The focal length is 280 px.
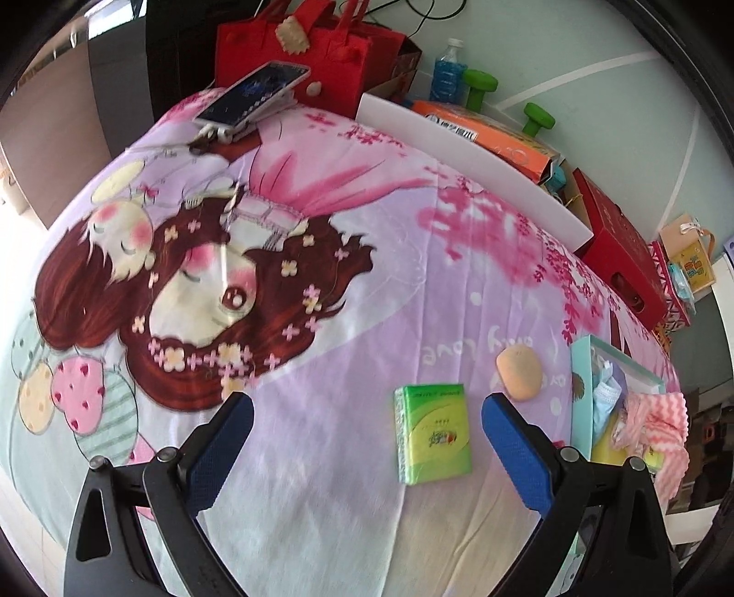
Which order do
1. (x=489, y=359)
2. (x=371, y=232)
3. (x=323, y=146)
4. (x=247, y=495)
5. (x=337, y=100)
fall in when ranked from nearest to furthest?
1. (x=247, y=495)
2. (x=489, y=359)
3. (x=371, y=232)
4. (x=323, y=146)
5. (x=337, y=100)

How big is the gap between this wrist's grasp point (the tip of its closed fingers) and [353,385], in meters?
0.053

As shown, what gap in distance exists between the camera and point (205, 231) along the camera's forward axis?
195 millimetres

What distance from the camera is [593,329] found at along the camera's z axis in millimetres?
283

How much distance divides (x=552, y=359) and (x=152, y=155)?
0.470 m

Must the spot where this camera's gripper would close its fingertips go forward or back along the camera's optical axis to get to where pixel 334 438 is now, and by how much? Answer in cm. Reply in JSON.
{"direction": "forward", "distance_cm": 3.4}

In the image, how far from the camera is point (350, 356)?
0.623ft

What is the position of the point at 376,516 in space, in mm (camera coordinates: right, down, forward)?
(7, 130, 149)

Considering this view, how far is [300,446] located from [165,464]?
0.357ft

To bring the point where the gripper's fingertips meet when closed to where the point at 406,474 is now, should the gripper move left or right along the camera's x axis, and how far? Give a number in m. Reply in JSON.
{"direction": "right", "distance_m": 0.025}

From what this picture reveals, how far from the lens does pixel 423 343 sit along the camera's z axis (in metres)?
0.208

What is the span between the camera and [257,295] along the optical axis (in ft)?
0.622

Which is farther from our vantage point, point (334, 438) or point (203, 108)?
point (203, 108)

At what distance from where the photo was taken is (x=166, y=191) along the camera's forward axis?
19.1 centimetres

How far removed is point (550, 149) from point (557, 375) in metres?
0.403

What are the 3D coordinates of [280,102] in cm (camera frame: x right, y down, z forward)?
(-12.1, -30.3, 30.3)

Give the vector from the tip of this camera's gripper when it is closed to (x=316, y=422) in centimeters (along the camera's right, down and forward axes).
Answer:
(-3.1, 3.2, 3.5)

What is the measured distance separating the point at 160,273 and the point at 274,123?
23.9 centimetres

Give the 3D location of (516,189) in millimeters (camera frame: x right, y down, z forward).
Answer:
(216, -181, 334)

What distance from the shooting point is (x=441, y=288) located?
23.5cm

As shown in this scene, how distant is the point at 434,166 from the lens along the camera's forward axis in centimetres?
31.6

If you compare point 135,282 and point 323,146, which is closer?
point 135,282

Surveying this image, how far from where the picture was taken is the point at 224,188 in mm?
217

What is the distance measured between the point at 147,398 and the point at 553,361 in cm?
35.2

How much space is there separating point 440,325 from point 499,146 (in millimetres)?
300

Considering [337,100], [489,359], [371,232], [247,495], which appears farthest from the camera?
[337,100]

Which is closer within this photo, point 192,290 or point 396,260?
point 192,290
